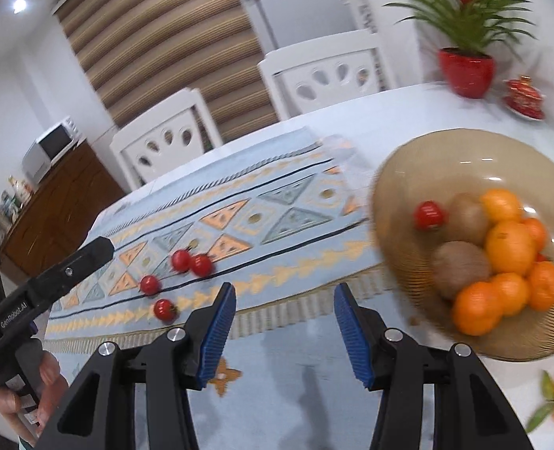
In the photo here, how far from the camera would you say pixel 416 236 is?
0.744 ft

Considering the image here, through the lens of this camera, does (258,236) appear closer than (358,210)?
No

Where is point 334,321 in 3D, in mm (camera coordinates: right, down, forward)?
(51, 86, 201)

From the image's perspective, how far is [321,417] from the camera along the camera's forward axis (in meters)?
0.146

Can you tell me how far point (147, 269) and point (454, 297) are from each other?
1.301ft

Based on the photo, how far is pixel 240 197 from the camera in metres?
0.365

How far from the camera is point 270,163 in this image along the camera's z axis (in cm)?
40.4

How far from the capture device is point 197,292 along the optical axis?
0.283 m

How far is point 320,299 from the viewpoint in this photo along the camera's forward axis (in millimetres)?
221

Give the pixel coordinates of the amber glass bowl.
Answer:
[421, 157]

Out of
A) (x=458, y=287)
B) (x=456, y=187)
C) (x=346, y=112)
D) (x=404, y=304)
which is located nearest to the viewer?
(x=458, y=287)

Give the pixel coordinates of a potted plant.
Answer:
(467,72)

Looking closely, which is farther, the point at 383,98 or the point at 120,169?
the point at 120,169

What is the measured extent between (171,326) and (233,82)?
169.5cm

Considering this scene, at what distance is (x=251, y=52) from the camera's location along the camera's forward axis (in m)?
1.369

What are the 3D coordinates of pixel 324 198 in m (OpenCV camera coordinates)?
(0.061, -0.033, 0.305)

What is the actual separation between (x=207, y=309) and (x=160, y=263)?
0.289 metres

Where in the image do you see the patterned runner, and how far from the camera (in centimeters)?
(243, 220), 33.1 centimeters

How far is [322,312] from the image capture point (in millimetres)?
211

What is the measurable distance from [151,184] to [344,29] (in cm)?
101.4
